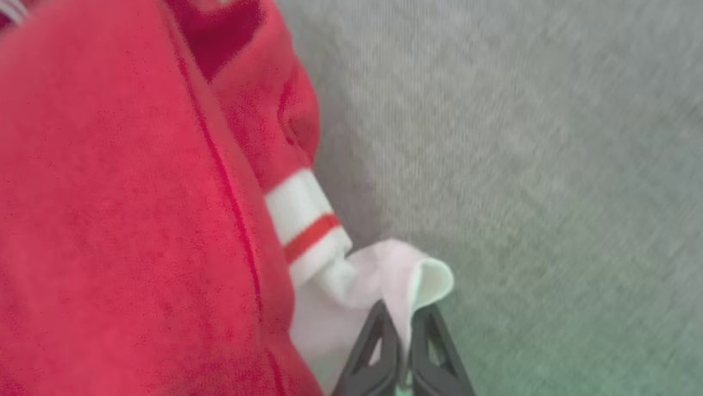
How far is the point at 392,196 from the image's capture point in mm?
112

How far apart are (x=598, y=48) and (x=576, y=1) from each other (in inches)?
0.62

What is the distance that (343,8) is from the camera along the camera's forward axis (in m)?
0.129

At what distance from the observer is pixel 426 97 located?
117 millimetres

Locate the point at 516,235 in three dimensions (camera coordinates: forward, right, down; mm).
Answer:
(104, 41, 9)

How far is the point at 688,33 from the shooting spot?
11.0 centimetres

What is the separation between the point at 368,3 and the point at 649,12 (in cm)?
7.8

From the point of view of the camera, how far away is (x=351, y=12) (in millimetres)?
128

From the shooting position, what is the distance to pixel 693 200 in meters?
0.098

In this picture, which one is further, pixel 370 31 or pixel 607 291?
pixel 370 31

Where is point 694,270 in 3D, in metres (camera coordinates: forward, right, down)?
(0.094, 0.083, 0.017)

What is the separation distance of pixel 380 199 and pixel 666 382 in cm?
8.2

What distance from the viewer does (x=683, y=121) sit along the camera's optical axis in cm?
10.4

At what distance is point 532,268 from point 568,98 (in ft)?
0.152

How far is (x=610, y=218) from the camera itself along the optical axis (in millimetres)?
101

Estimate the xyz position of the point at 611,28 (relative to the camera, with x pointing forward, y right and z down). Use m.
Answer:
(0.114, 0.071, -0.046)

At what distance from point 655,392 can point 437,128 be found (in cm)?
8.4

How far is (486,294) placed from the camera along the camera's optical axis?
10.2 cm

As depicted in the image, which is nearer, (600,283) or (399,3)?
(600,283)

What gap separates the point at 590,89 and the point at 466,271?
5.9 centimetres

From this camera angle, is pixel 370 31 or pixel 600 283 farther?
pixel 370 31
